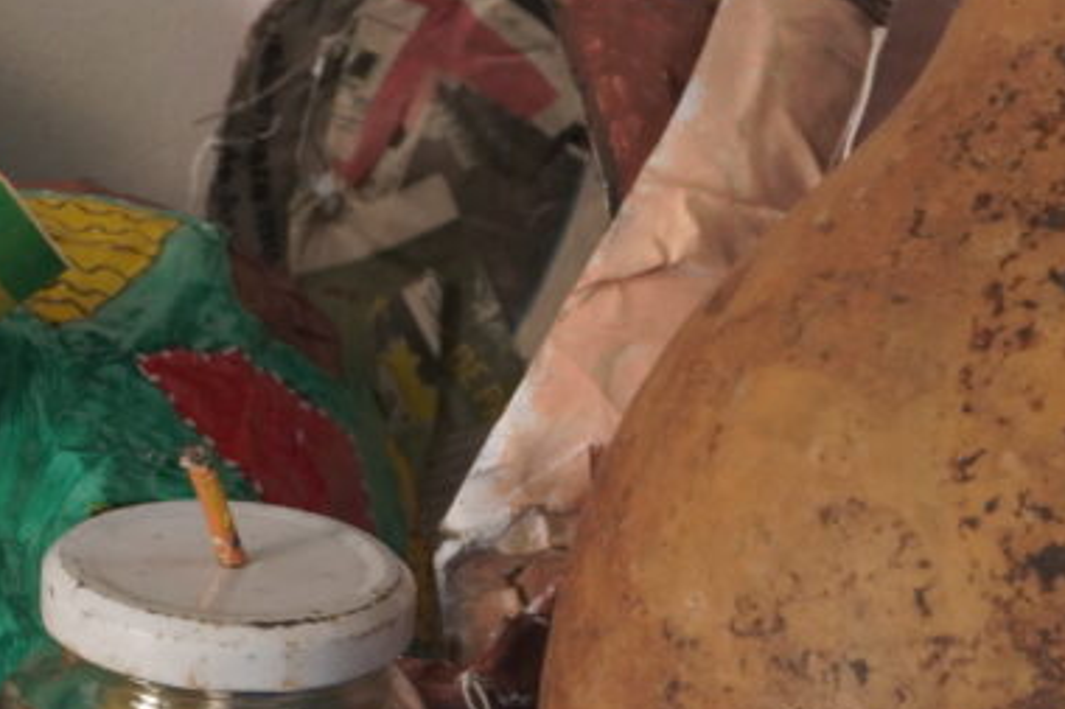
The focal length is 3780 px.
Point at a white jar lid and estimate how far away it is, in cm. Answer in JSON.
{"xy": [222, 609], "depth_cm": 62.0}
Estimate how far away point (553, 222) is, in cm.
79.6
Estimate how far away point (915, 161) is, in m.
0.594
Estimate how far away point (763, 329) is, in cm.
59.7
